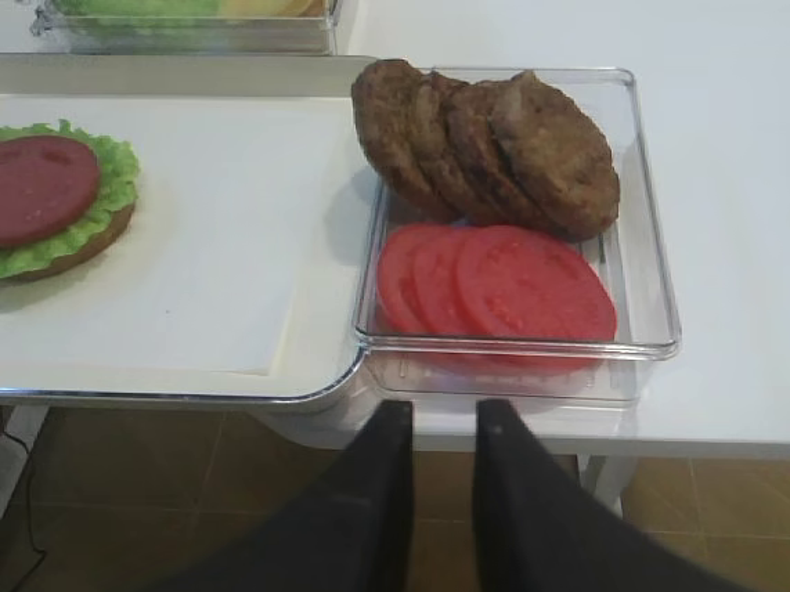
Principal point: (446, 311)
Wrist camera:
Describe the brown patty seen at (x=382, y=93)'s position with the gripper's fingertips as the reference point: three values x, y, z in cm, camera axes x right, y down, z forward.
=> (-3.1, -13.2, 21.0)
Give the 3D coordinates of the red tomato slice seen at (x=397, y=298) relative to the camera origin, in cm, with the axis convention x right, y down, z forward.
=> (-2.2, -0.6, 30.2)
